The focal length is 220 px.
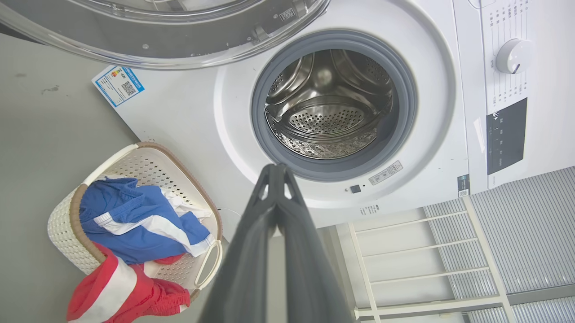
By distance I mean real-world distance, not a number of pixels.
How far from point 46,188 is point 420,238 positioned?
2.291 metres

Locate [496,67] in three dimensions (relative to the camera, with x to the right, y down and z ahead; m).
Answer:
(0.381, -0.159, 0.377)

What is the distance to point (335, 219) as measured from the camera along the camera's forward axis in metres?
0.609

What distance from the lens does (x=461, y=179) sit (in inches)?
19.52

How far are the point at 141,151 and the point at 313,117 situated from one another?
2.024ft

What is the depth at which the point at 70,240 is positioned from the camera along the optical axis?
0.311 m

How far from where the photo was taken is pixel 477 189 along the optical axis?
1.659 feet

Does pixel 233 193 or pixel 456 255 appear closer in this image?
pixel 233 193

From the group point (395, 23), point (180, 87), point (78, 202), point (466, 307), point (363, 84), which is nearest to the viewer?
point (78, 202)

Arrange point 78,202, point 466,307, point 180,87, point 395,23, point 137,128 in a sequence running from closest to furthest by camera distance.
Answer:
point 78,202
point 395,23
point 180,87
point 137,128
point 466,307

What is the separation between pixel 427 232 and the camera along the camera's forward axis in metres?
1.852

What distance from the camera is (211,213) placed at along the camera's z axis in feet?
1.832

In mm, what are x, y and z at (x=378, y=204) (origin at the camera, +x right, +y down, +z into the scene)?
(238, 126, 561)

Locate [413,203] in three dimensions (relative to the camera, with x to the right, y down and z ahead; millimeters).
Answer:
(322, 122, 548)

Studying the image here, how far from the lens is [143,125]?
534 mm

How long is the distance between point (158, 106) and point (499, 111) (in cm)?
72.2

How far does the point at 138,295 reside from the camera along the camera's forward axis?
1.075 ft

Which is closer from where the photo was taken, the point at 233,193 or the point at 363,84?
the point at 233,193

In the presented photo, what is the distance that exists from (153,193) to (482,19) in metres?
0.716

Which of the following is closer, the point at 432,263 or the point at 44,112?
the point at 44,112

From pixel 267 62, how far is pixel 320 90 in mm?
427

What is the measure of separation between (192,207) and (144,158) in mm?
160

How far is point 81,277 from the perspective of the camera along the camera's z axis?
15.00 inches
